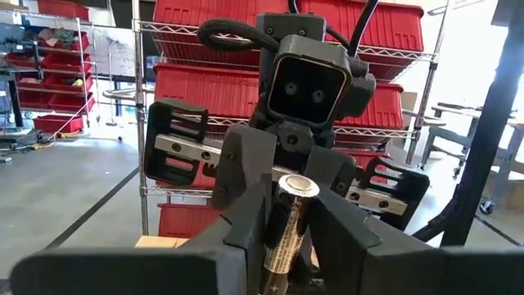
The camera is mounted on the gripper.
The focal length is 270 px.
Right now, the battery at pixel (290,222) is 15mm from the gripper tips.
